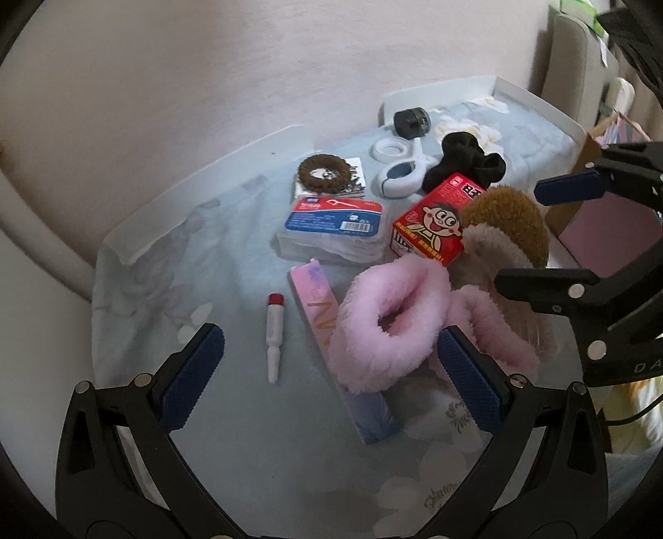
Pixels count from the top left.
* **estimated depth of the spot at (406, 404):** 130 mm
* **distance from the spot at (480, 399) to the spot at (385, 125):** 295 mm
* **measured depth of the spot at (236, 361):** 160 mm
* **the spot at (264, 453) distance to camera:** 124 mm
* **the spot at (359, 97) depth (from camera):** 240 mm
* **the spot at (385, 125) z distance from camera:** 273 mm
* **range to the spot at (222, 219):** 231 mm
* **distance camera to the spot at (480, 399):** 67 mm
